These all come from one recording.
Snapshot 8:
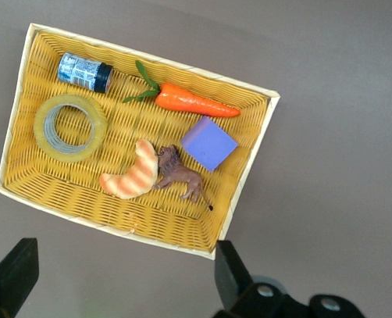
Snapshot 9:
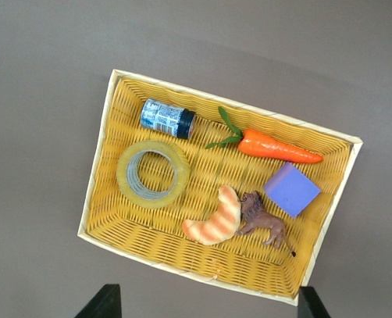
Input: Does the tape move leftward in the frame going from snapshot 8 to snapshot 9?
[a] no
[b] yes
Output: [a] no
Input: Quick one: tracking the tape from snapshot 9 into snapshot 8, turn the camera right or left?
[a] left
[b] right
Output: [a] left
